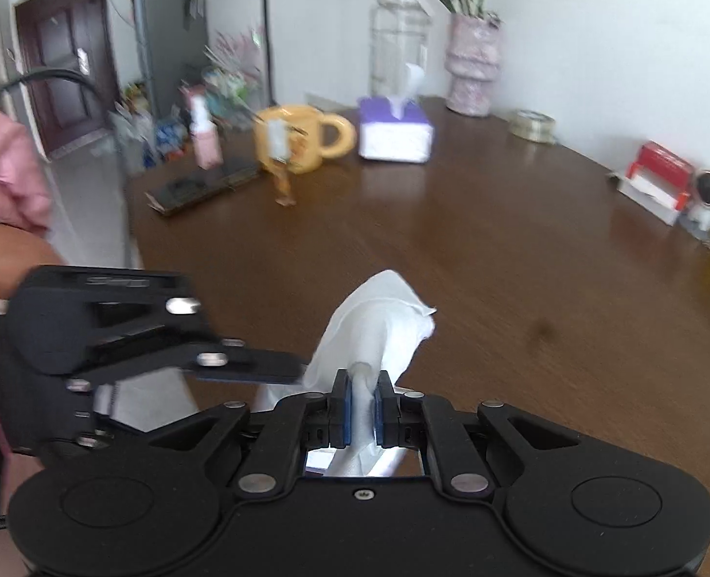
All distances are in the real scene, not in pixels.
The segment joining the spot at pixel (561, 185) and the spot at pixel (79, 116) has a length of 438 centimetres.
The distance from the camera to the spot at pixel (661, 235) is 41 centimetres.
The spot at pixel (79, 116) sits 275 centimetres from the camera.
